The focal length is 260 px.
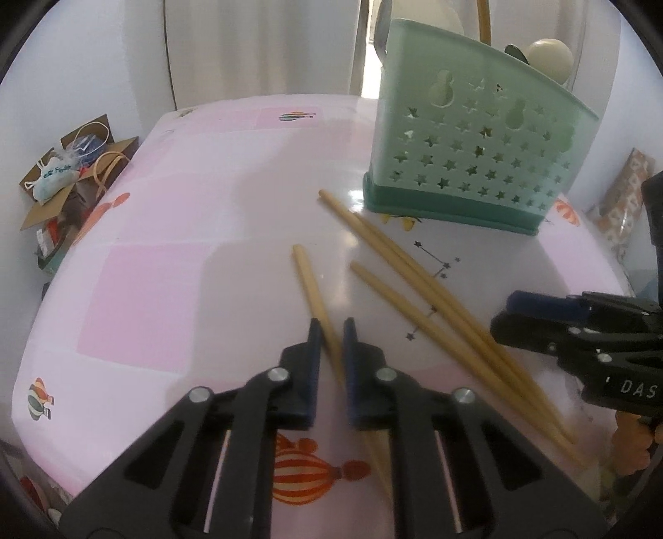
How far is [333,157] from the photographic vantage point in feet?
0.80

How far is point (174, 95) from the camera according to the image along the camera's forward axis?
0.79 m

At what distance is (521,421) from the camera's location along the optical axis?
0.09 m

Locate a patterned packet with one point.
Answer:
(625, 199)

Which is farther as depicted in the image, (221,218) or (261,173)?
(261,173)

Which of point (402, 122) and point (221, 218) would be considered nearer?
point (402, 122)

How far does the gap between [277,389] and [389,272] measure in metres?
0.10

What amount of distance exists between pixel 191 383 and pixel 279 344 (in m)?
0.05

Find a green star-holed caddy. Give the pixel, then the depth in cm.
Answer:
(476, 166), 15.3 cm

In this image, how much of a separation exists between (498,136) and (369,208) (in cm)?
11.4

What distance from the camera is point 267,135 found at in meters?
0.27

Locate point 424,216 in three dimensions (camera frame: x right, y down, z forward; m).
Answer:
(0.072, -0.037, 0.191)

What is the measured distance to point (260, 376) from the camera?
77 mm

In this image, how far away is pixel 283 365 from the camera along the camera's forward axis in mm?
88

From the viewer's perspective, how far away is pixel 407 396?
6.6 centimetres

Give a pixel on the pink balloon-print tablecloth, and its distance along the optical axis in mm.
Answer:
(157, 290), 134 mm

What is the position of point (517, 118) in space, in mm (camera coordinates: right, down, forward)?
(124, -97, 116)

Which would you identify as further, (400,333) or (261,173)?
(261,173)

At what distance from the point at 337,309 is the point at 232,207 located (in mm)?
117

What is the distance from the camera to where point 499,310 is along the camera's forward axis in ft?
0.46
